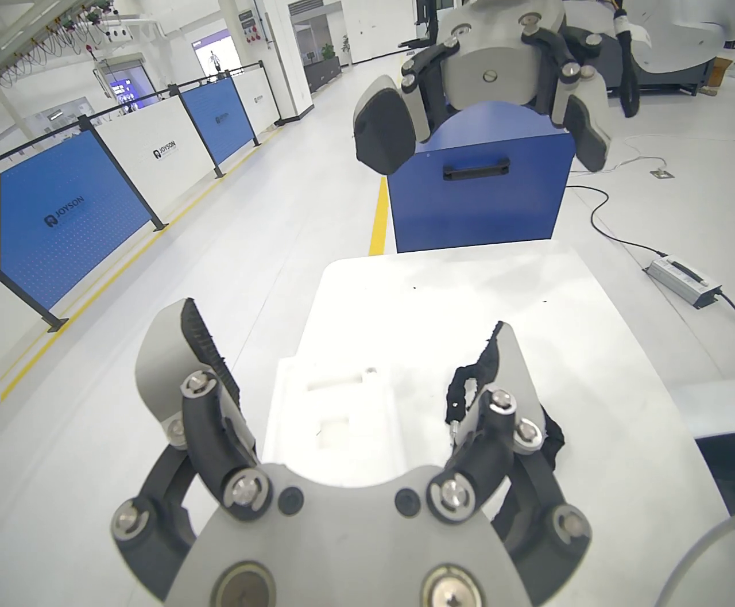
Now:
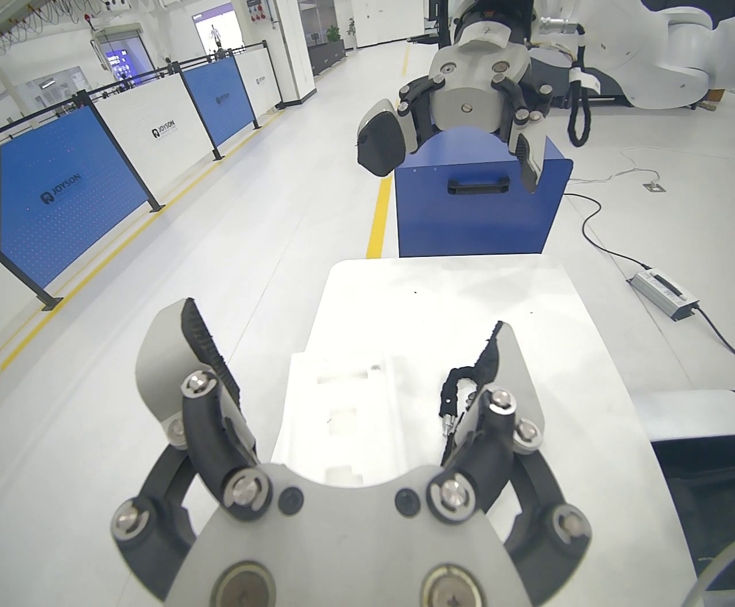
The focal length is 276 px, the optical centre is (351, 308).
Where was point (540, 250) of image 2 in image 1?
[549, 236]
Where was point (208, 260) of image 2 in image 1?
[209, 274]
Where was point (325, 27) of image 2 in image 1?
[320, 46]
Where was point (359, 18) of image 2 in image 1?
[353, 34]
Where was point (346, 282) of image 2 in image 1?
[341, 282]
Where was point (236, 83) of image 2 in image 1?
[235, 103]
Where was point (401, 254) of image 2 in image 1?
[398, 250]
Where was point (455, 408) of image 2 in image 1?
[463, 410]
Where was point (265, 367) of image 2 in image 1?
[266, 379]
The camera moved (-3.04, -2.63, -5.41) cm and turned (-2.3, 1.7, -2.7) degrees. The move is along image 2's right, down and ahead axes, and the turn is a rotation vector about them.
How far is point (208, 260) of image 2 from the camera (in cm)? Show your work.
Match in image 1: (209, 274)
Lens distortion: small
With the camera's turn undone = (209, 274) rotated by (2.3, -1.7, 2.7) degrees = (200, 255)
Disparity in x = 200 − 208 = -8 px, too small to triangulate
Depth by eye ≈ 208.9 cm
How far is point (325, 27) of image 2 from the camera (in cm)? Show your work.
Match in image 1: (320, 46)
Lens distortion: too large to triangulate
Depth by eye ≈ 564.8 cm
